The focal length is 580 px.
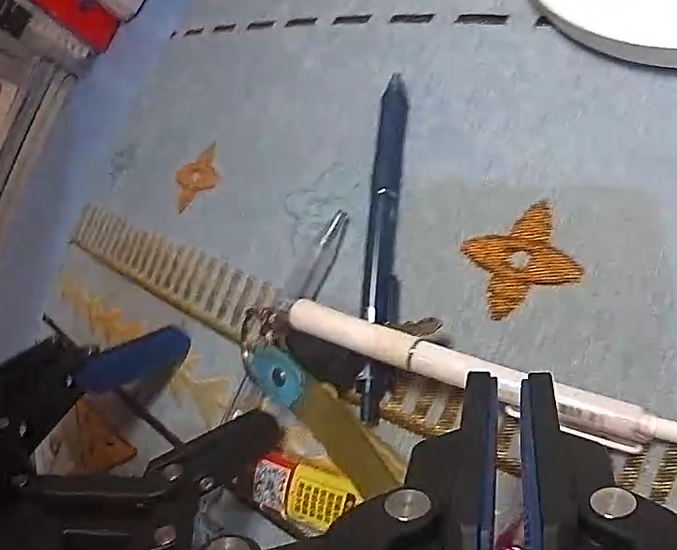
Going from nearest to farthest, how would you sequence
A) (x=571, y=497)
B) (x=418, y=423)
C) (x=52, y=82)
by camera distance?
(x=571, y=497) < (x=418, y=423) < (x=52, y=82)

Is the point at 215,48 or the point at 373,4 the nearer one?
the point at 373,4

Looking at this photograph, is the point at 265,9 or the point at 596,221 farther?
the point at 265,9

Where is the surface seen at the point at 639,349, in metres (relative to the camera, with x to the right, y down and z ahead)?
(0.089, 0.024, 0.156)

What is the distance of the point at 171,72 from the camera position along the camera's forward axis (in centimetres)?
38.8

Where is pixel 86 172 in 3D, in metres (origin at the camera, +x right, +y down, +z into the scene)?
(-0.204, -0.075, 0.422)

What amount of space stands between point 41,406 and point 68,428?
129 millimetres

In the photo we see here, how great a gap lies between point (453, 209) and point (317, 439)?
9.8cm

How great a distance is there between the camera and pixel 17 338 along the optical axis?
1.380 ft

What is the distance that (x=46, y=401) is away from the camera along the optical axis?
0.226m

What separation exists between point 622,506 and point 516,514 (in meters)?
0.100

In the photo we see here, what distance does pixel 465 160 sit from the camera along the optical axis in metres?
0.215

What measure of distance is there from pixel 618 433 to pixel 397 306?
0.094 metres

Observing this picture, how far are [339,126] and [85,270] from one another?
21.8cm

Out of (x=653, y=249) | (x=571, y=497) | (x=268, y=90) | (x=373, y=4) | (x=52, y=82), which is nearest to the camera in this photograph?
(x=571, y=497)

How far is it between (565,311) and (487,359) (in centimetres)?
3.1

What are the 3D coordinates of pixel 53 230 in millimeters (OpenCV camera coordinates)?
(-235, -31, 428)

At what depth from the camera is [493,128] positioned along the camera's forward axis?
21.2cm

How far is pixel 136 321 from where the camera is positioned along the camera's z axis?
1.034ft

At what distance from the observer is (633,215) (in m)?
0.168

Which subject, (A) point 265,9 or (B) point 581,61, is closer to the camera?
(B) point 581,61

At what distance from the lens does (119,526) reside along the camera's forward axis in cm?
16.7

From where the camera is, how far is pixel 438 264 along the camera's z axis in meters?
0.208
